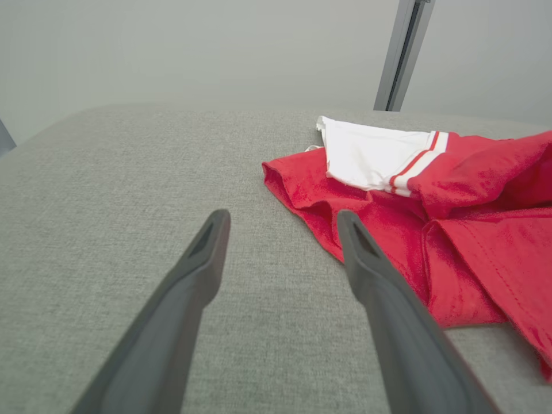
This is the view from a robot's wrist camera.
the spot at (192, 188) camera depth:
226 mm
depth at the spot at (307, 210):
193 mm
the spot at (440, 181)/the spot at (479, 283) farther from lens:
the spot at (440, 181)
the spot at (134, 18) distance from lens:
575 mm
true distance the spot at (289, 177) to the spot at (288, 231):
42 mm
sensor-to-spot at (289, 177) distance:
209 mm
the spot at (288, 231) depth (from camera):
190 mm
